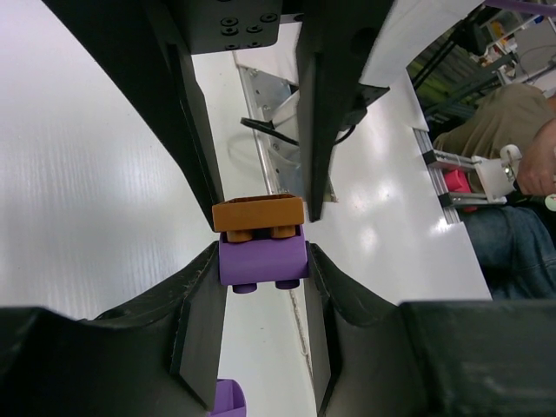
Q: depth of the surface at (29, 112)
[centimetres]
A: 28.0 cm
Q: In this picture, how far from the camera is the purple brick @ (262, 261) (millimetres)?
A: 121 mm
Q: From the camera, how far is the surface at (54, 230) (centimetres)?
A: 26.2 cm
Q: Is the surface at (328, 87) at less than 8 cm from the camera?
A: no
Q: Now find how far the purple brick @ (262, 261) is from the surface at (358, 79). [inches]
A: 2.7 in
